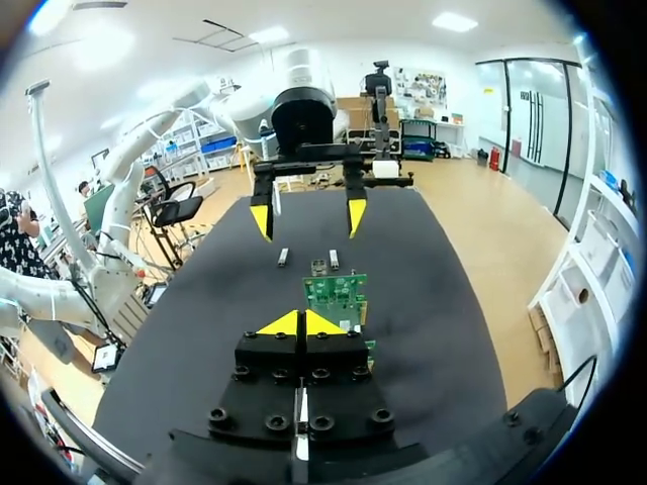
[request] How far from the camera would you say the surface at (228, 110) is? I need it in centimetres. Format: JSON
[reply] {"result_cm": 33.7}
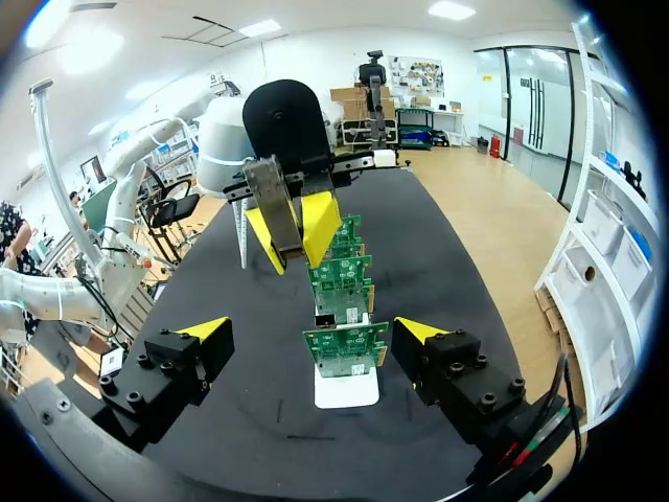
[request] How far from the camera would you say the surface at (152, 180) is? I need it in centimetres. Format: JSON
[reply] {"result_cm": 230.3}
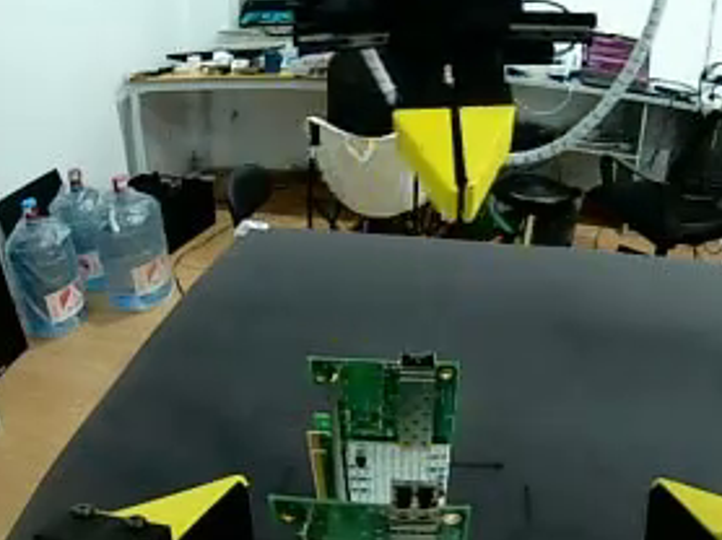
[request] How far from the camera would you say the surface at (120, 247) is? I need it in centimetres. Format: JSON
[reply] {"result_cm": 185.3}
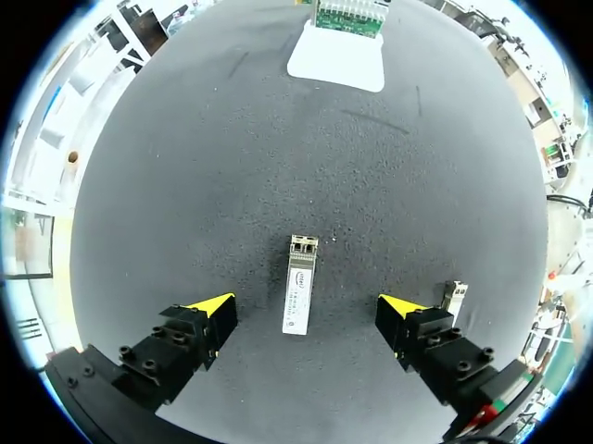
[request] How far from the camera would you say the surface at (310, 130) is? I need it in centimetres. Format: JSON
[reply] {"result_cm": 11.9}
